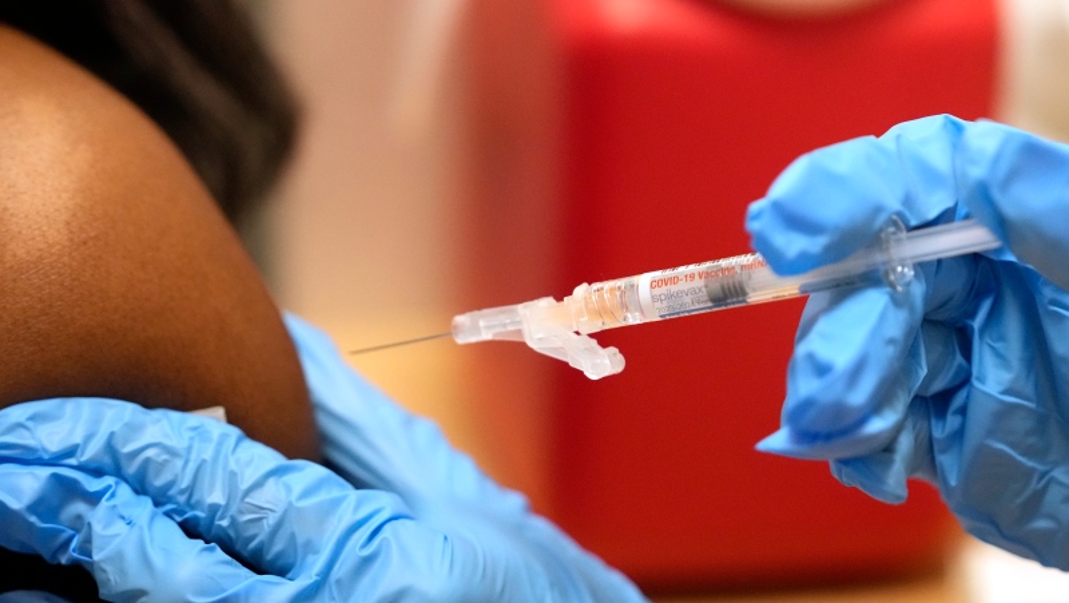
How wide should I open the fingers to get around the syringe at (x=704, y=294)?
Answer: Around 0.9 centimetres
Judging by the image, how wide do you think the syringe barrel at (x=678, y=292) is?
Answer: Around 0.9 centimetres
how wide would u say the syringe label at (x=696, y=286) is
Answer: Around 1.0 centimetres
Please, the length of the syringe needle at (x=398, y=344)?
Answer: Around 2.5 centimetres
